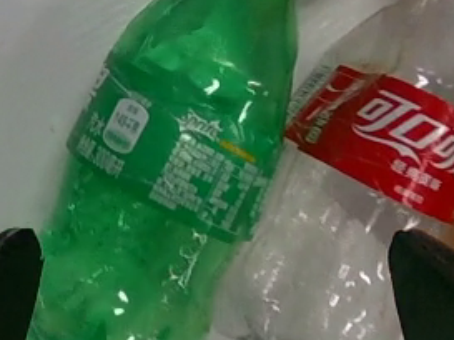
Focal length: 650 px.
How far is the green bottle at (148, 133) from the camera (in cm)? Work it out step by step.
Real size ≈ 5.6 cm
Edges: (82, 110), (270, 177)
Size in the image = sqrt((270 - 82)^2 + (177 - 110)^2) = 200 px
Depth = focal length * real size / size in the image = 650 * 5.6 / 200 = 18.2 cm
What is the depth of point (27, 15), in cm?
20.7
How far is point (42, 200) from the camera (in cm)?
22.0
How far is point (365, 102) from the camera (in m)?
0.186
